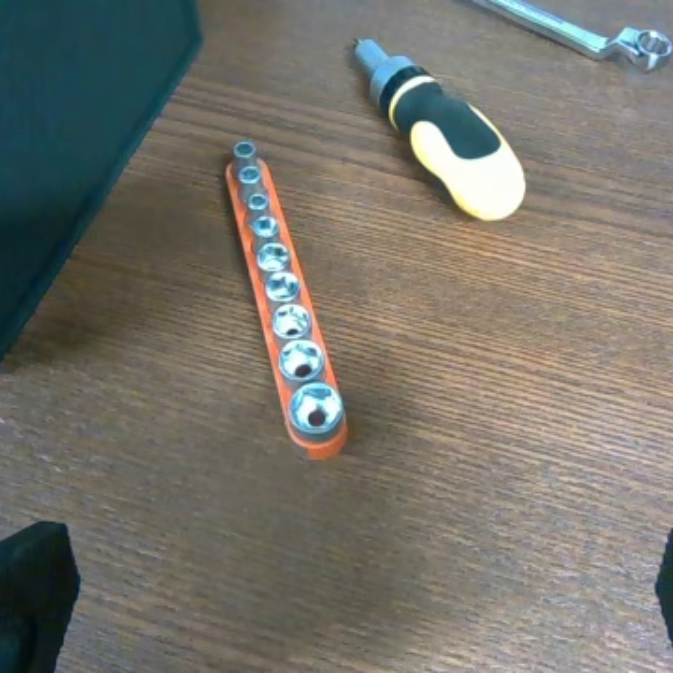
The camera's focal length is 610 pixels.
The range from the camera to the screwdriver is 22 centimetres.
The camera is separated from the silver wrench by 29 centimetres.
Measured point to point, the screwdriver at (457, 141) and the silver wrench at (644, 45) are 14 centimetres apart.
